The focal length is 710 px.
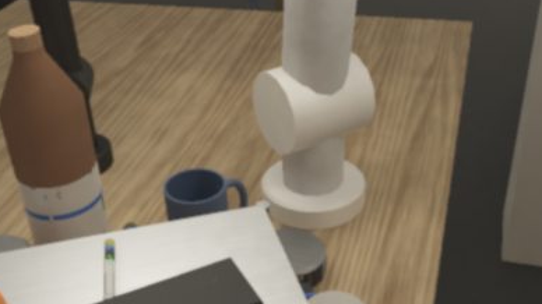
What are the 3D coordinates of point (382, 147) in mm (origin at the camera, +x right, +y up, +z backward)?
(163, 6, -1071)

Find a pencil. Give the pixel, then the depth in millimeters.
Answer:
[109, 268], 505 millimeters

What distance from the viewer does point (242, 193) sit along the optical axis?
848mm

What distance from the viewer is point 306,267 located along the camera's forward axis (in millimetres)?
791

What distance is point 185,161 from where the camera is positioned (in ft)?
3.469

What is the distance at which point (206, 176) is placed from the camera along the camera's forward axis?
82.7cm

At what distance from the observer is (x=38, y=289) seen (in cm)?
50.0

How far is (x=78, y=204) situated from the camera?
0.750 m

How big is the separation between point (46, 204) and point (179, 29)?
0.831 meters

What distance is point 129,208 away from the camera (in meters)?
0.958

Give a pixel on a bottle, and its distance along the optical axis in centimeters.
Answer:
(50, 145), 70.4 centimeters

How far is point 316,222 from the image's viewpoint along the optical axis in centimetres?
89.4

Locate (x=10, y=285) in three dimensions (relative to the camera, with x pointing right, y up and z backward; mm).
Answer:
(-189, -97, -504)
